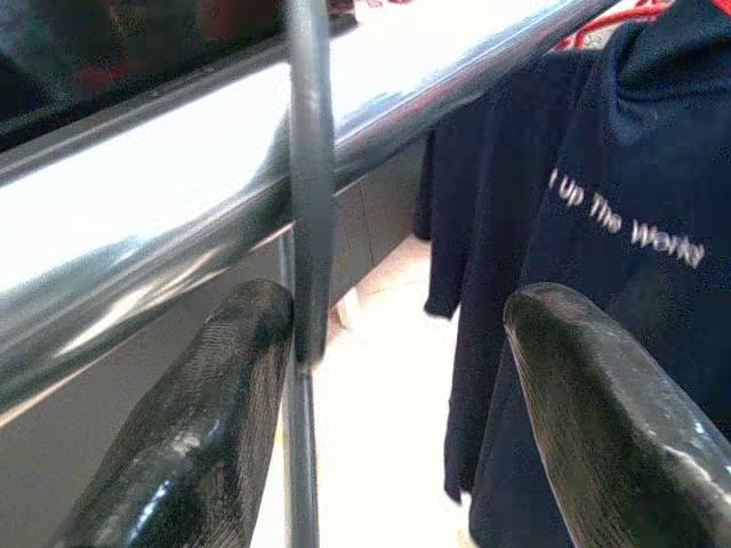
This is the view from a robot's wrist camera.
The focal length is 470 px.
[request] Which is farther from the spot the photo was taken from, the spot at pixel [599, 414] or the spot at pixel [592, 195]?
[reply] spot at pixel [592, 195]
